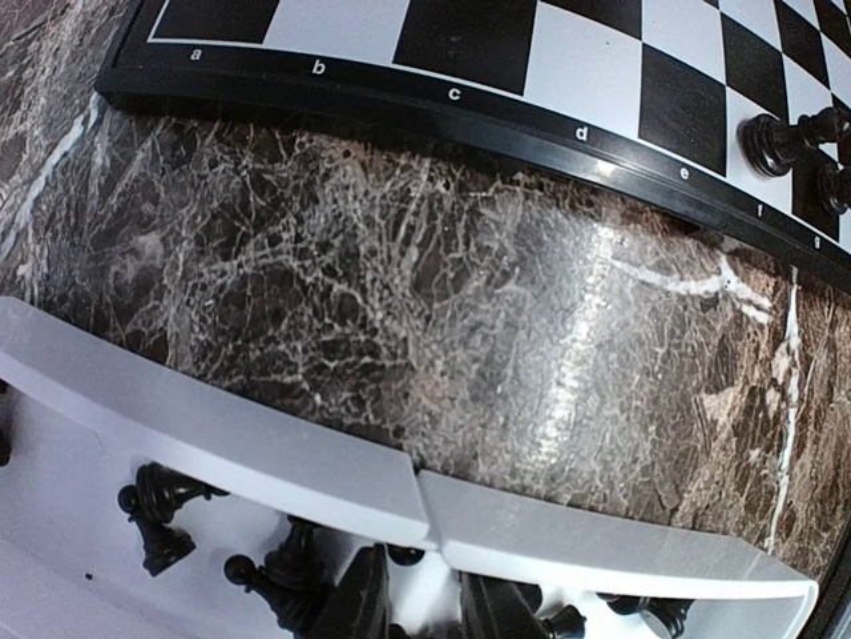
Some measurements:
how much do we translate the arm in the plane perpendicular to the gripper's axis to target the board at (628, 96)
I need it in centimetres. 5.2 to the right; 9.9 up
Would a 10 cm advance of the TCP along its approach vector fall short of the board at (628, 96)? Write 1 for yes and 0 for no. 0
